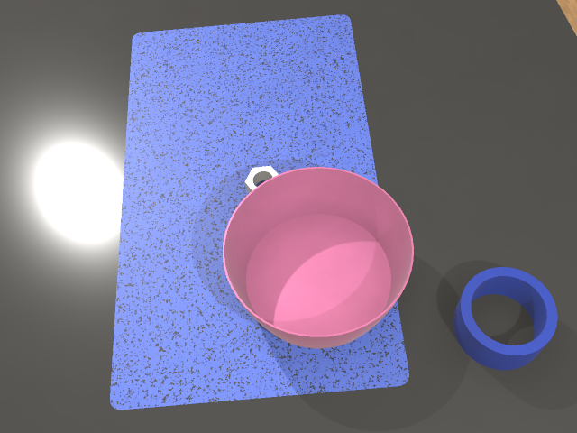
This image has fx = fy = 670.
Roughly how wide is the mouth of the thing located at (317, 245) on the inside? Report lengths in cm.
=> 19.4
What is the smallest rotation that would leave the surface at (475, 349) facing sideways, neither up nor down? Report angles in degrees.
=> 0
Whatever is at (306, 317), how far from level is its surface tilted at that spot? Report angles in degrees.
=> 0
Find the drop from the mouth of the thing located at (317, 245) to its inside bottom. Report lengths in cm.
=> 7.5
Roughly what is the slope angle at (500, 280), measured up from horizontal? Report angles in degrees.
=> 90
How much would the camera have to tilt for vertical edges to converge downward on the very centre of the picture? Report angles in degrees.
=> 30
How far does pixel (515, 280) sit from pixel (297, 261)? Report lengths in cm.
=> 23.9
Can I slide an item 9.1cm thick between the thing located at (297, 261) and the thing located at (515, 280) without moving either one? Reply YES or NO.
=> NO
